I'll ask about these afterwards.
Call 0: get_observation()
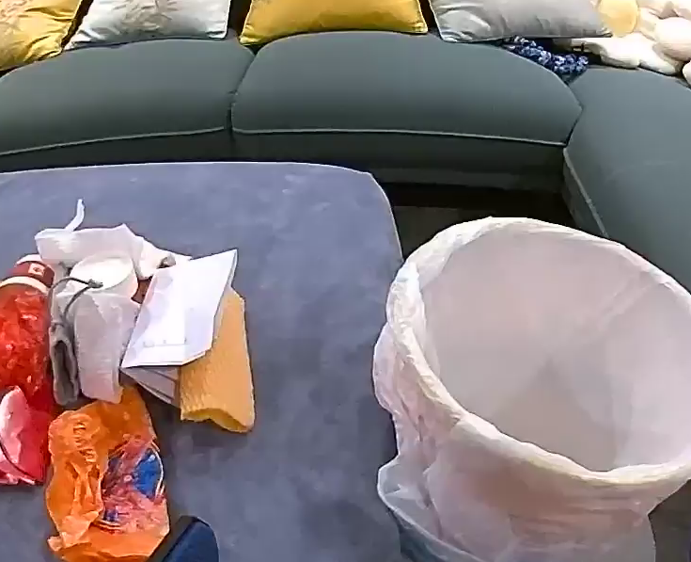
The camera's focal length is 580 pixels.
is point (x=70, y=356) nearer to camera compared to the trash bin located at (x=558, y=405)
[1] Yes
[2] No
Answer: 1
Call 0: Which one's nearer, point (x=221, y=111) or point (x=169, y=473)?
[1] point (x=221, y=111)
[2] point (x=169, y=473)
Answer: 2
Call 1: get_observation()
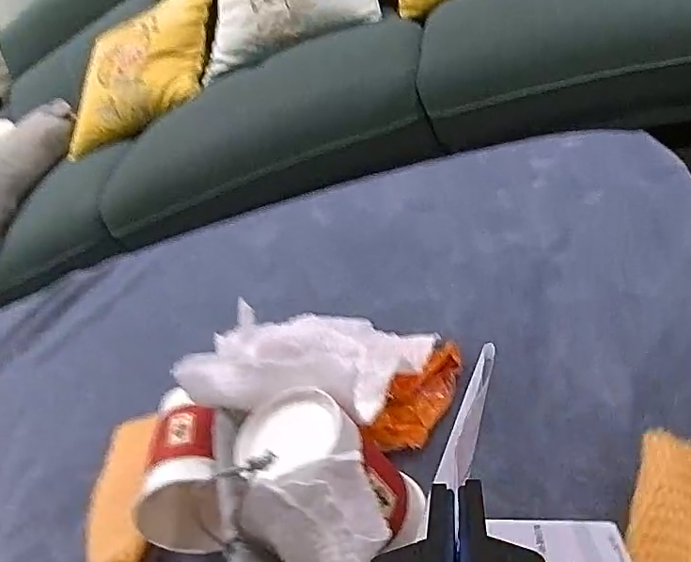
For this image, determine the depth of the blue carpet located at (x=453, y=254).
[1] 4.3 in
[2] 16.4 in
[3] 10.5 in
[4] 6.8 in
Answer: 2
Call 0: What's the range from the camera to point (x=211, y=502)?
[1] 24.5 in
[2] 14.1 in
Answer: 2
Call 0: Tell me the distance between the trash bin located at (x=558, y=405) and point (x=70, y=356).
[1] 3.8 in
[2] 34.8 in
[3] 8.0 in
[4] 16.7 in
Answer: 4
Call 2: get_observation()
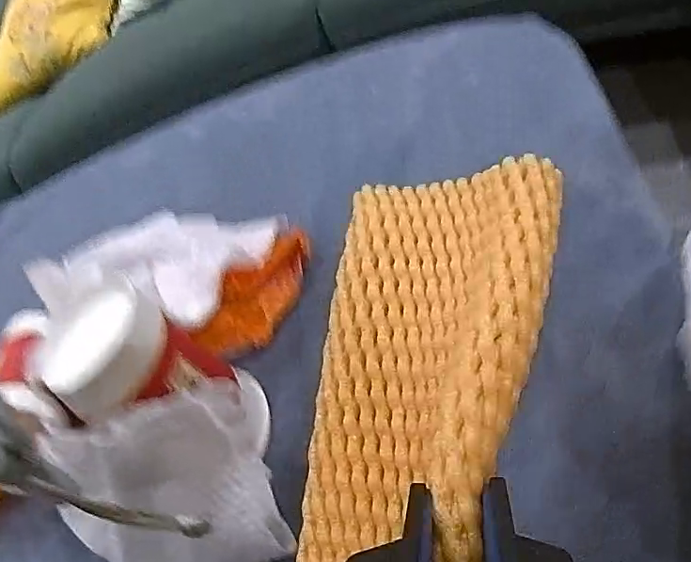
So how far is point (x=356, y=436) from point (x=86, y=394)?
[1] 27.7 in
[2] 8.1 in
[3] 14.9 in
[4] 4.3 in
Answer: 4
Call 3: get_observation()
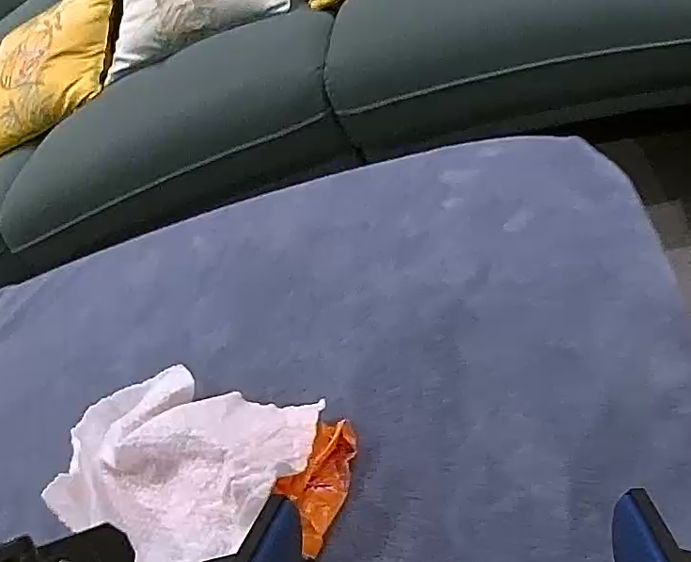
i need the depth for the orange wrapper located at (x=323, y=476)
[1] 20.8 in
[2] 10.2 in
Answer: 2
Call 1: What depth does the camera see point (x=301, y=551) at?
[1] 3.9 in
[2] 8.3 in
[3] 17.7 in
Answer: 2
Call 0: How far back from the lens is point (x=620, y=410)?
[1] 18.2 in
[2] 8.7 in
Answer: 1
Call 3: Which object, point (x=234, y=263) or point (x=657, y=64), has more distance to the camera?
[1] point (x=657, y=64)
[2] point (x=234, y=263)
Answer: 1
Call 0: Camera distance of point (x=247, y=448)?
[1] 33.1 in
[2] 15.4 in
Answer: 2
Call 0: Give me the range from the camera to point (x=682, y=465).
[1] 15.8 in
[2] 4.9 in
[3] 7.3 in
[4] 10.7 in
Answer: 4
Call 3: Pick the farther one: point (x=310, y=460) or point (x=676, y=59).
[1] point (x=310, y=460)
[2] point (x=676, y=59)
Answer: 2
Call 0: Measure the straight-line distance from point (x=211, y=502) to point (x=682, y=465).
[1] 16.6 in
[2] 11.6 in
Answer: 2
